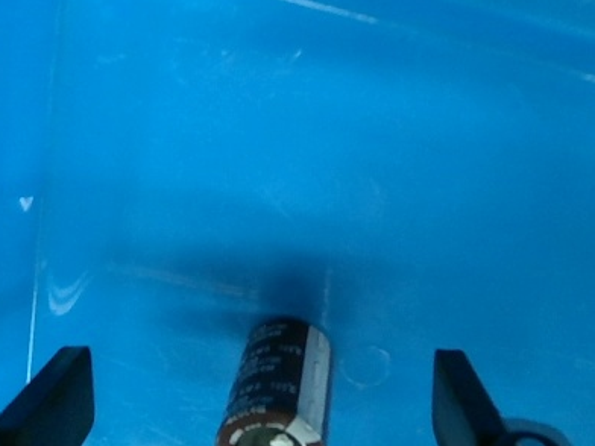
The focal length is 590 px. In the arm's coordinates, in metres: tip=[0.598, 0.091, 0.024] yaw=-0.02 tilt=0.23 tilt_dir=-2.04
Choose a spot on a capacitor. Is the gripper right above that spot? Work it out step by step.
Capacitor: pixel (281, 405)
Spot straight below the gripper: (262, 383)
Offset right in the picture ~ 0.006 m
Offset up in the picture ~ 0.001 m
Picture right, in the arm's axes = (cos(yaw), sin(yaw)) = (cos(-0.02), sin(-0.02)) = (1.000, -0.020)
Picture up, in the arm's axes = (-sin(yaw), cos(yaw)) = (0.020, 1.000)
Move = offset right * picture right + offset up * picture up = 0.006 * (1.000, -0.020) + 0.001 * (0.020, 1.000) = (0.006, 0.001) m
Target = tip + move = (0.598, 0.091) + (0.006, 0.001) = (0.604, 0.092) m
Distance to move = sqrt(0.006**2 + 0.001**2) = 0.006 m
Lined up (within 0.02 m)? 0.006 < 0.02, so yes
